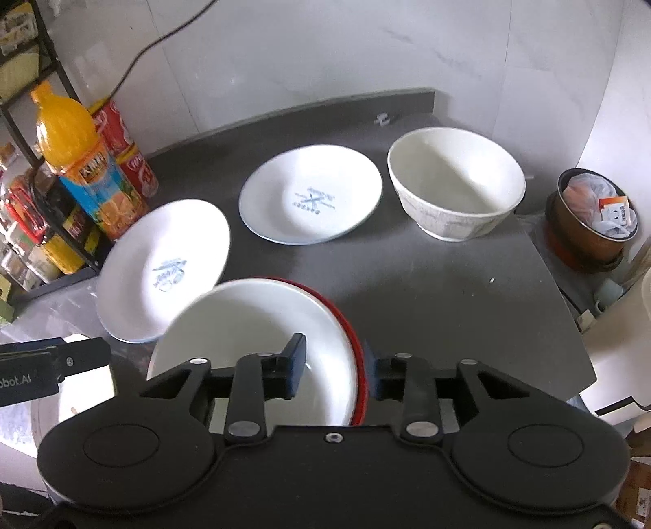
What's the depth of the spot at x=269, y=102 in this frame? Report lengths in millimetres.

453

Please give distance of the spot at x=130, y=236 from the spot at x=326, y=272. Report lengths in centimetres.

29.7

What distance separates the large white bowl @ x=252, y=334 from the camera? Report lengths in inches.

8.6

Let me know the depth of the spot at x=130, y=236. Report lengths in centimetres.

36.6

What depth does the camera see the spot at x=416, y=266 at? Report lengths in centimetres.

32.6

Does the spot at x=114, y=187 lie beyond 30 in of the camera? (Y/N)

N

